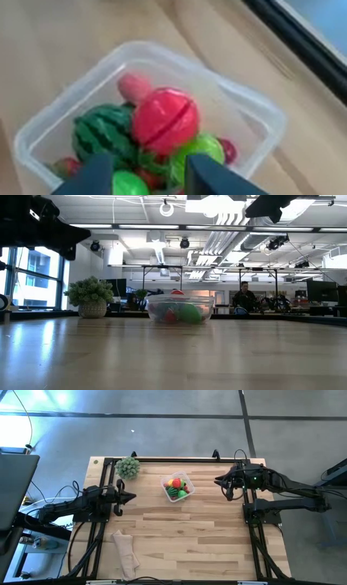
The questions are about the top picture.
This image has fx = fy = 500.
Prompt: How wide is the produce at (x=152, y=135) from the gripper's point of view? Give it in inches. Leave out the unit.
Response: 2.4

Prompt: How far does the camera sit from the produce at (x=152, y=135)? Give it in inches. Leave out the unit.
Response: 15.8

